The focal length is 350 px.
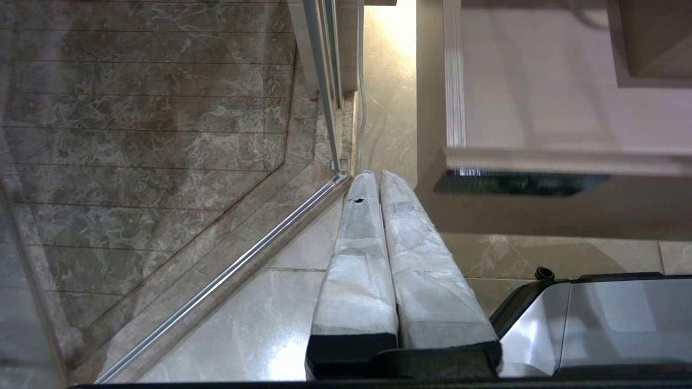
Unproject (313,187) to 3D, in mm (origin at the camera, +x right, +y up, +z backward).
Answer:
(-57, 20, -636)

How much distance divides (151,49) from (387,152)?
1.784 ft

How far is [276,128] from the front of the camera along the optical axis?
68.7 cm

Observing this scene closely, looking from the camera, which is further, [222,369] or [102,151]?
[102,151]

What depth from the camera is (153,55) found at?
74.0 cm

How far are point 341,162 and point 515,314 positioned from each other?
375 mm

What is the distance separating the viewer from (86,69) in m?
0.736

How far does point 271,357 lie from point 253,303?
9.7 centimetres

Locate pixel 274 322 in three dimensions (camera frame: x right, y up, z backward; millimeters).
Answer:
(-122, -215, -613)

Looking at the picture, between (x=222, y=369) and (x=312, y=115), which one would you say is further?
(x=312, y=115)

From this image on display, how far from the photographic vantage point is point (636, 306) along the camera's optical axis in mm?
385

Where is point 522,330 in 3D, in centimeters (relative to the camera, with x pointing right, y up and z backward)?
(19.3, -14.3, -38.1)

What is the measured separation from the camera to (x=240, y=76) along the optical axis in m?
0.719

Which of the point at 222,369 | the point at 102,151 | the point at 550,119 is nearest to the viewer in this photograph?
the point at 550,119

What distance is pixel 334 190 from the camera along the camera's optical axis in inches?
25.20

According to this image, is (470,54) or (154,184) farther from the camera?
(154,184)

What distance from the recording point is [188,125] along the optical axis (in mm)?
693

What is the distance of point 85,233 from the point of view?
642mm

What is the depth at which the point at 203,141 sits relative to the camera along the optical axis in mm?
682

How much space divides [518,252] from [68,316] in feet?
2.623

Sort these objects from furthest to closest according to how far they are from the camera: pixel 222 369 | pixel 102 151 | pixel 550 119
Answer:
pixel 102 151, pixel 222 369, pixel 550 119

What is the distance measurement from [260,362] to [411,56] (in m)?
0.659

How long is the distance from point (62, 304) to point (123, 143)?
0.307 meters
